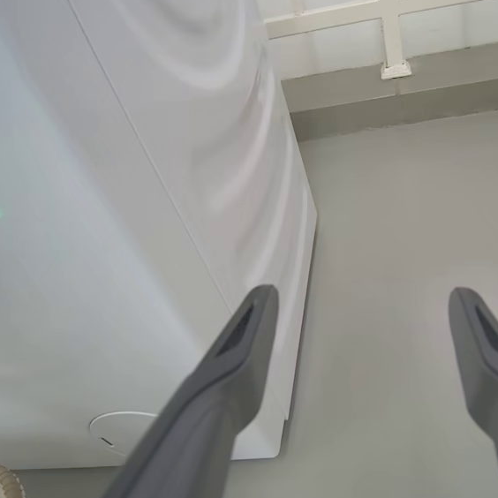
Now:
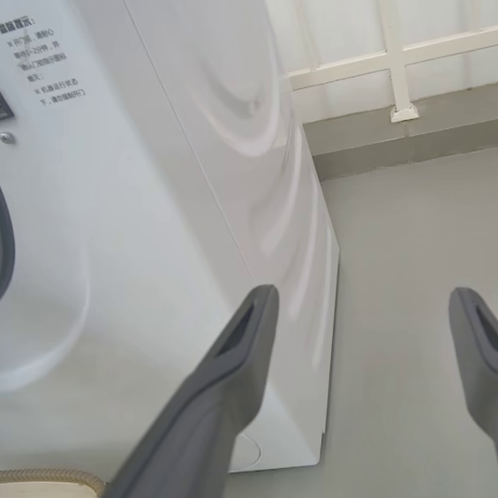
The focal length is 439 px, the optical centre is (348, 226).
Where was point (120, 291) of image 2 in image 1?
[9, 253]
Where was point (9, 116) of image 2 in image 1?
out of view
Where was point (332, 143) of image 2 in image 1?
[315, 99]
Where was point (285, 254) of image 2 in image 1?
[242, 216]
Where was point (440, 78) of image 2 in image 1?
[435, 33]
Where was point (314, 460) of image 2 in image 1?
[274, 451]
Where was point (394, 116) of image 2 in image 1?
[384, 72]
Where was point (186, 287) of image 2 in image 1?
[94, 249]
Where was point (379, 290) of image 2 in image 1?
[358, 261]
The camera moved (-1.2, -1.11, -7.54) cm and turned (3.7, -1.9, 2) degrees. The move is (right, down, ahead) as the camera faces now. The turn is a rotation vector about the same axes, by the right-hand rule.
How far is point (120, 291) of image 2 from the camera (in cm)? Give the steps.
Same point in image 1: (9, 253)
Lens distortion: too large to triangulate
Depth by eye ≈ 31.5 cm
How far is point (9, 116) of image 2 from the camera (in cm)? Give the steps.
Same point in image 1: out of view, so can't triangulate
Depth by eye ≈ 25.7 cm
